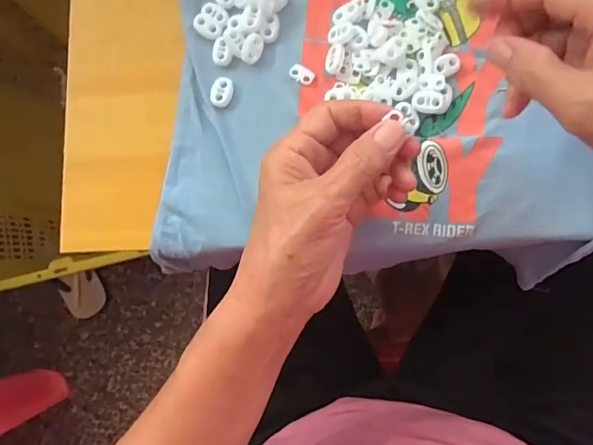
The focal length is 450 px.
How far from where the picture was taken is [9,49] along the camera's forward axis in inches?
29.82

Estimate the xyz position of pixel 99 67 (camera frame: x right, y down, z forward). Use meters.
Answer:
(-0.163, -0.129, 0.375)

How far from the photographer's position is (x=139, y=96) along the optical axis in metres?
0.411

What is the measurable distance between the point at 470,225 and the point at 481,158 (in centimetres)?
4.9

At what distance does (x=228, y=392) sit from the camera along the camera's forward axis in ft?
0.828

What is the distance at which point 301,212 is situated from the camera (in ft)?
0.754

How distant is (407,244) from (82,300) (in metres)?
0.744

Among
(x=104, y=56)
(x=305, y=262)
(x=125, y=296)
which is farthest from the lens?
(x=125, y=296)

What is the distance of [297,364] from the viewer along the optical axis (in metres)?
0.492

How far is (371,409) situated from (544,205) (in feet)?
0.731

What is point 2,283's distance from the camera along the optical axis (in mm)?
653

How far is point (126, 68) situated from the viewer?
1.302 ft

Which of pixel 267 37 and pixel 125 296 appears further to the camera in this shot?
pixel 125 296

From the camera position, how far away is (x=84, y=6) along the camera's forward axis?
36.2 centimetres

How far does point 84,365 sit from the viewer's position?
871mm

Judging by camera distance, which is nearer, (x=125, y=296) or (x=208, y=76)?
(x=208, y=76)

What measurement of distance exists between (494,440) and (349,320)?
0.197 m

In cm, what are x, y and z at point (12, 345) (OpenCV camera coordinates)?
(-54.8, 23.6, 90.2)

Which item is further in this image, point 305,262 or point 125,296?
point 125,296

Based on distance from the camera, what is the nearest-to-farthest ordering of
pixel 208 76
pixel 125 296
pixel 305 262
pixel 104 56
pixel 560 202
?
1. pixel 305 262
2. pixel 560 202
3. pixel 208 76
4. pixel 104 56
5. pixel 125 296

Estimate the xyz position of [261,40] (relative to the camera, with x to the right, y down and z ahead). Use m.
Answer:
(-0.025, -0.136, 0.330)

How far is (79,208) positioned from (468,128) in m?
0.301

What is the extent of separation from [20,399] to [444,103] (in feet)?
2.751
